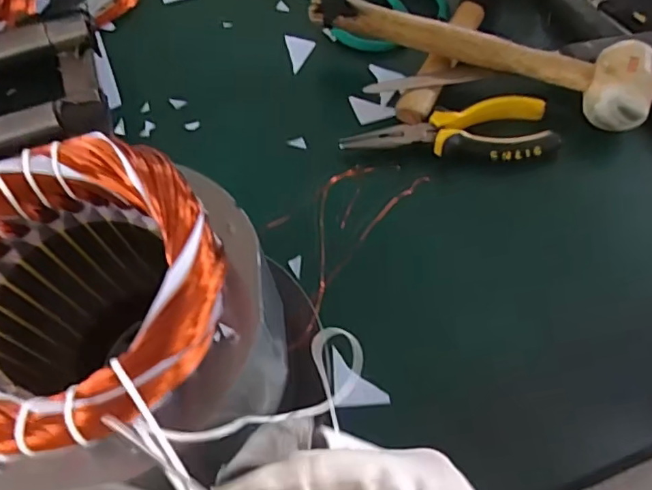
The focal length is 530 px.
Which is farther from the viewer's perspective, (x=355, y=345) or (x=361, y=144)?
(x=361, y=144)

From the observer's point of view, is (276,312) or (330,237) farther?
(330,237)

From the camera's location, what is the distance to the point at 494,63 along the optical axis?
403mm

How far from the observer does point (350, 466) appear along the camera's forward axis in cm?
17.5

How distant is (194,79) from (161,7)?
0.12 meters

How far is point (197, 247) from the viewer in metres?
0.20

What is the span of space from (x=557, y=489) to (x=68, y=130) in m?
0.41

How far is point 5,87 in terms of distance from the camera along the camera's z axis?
0.49m

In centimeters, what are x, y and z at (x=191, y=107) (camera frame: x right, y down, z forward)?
(-11.4, -11.7, 46.0)

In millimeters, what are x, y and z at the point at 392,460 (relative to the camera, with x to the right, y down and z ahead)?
(22, 73, 177)

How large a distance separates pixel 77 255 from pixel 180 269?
9.6 cm

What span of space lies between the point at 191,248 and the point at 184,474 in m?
0.08

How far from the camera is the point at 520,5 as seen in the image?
1.643ft

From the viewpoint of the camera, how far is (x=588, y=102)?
15.43 inches

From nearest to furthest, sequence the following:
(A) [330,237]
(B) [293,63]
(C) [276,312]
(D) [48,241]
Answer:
(D) [48,241] → (C) [276,312] → (A) [330,237] → (B) [293,63]

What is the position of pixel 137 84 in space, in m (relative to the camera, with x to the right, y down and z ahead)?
(-0.166, -0.141, 0.478)

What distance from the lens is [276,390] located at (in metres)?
0.28

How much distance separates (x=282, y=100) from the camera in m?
0.45

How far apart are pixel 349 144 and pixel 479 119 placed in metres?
0.10

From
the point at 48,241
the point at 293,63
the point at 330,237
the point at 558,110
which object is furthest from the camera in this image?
the point at 293,63

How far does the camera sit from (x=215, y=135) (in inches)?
17.30

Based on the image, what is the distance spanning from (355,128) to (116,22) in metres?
0.28

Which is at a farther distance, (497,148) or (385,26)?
(385,26)
